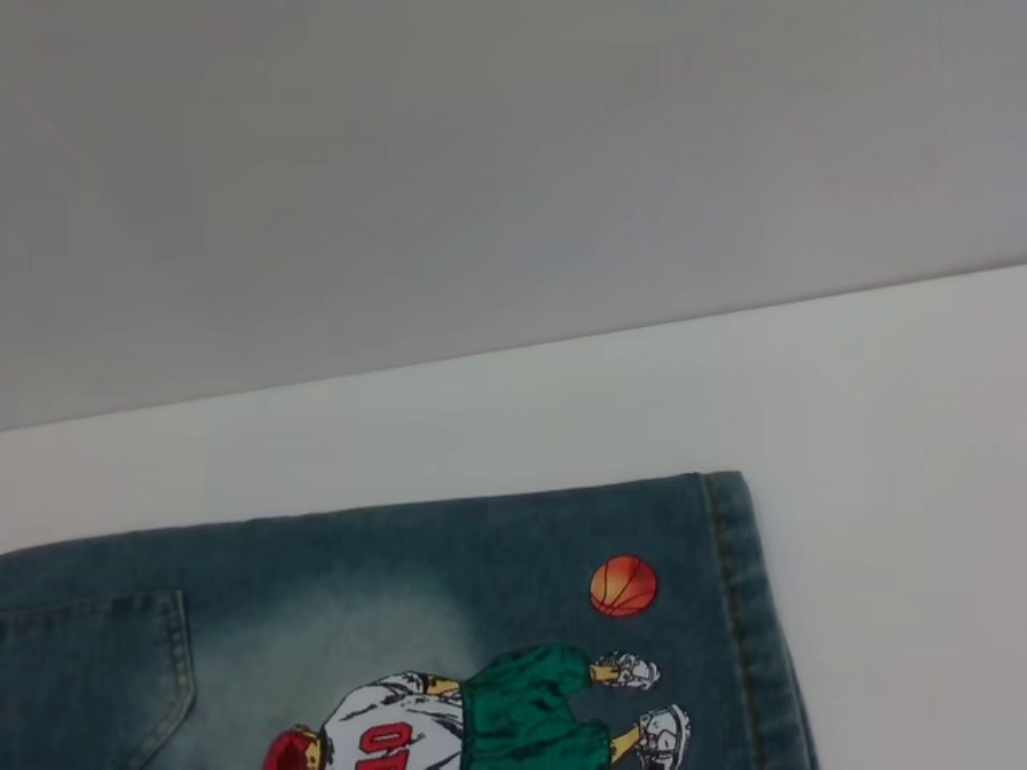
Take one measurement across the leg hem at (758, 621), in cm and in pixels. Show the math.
Physical size ≈ 1.8 cm
Endpoints: (730, 627), (778, 618)
Apparent size = √((778 − 730)² + (627 − 618)²) = 49 px
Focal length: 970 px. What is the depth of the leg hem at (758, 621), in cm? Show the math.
Distance = focal length × physical size / apparent size = 970 × 1.8 / 49 = 35.6 cm
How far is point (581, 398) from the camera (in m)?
0.489
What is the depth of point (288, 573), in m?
0.455
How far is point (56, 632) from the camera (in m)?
0.472
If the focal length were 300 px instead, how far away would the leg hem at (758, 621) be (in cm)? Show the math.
Distance = focal length × physical size / apparent size = 300 × 1.8 / 49 = 11.0 cm
